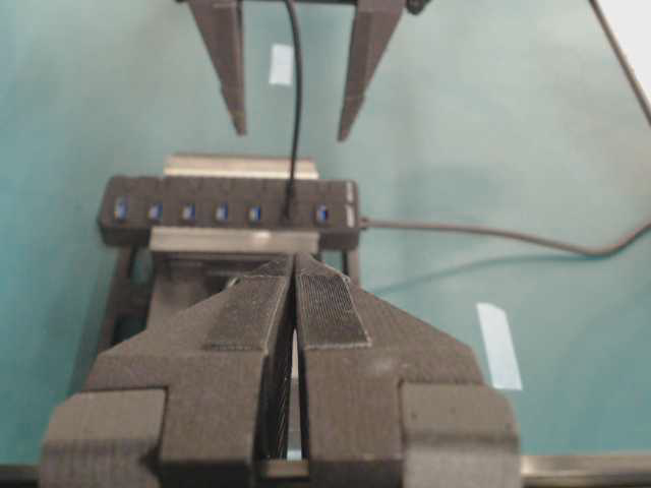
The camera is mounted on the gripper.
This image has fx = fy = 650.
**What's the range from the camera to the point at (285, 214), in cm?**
39.7 cm.

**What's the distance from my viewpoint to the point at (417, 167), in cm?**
51.1 cm.

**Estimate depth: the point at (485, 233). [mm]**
467 mm.

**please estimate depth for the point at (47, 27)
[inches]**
23.9 in.

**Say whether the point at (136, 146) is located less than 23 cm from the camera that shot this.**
No.

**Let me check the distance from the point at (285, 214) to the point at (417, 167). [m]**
0.157 m.

